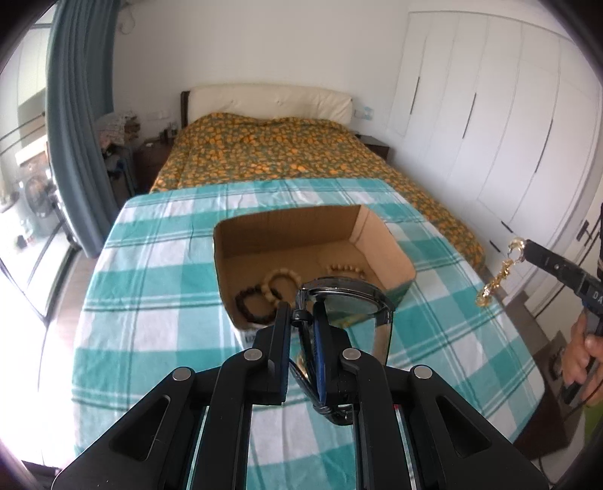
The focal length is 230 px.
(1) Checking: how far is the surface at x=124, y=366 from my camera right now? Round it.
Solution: I'd say 24 centimetres.
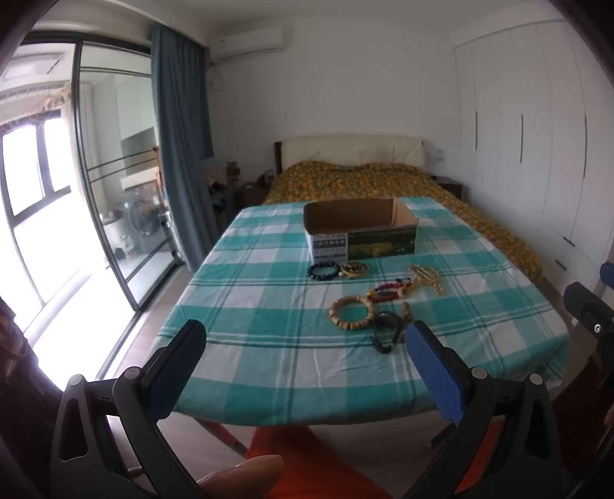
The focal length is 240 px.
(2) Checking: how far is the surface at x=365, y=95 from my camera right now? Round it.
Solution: I'd say 221 centimetres.
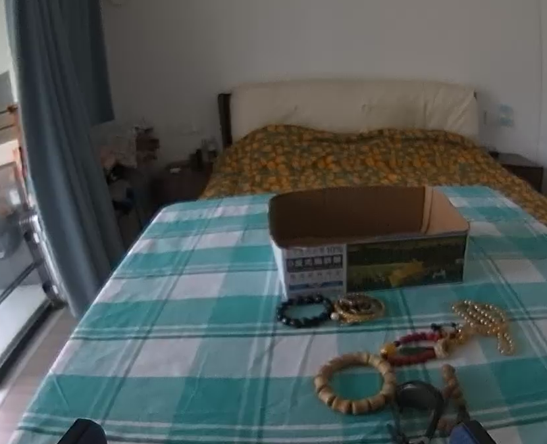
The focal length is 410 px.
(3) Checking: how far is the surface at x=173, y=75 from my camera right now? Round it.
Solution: I'd say 266 centimetres.
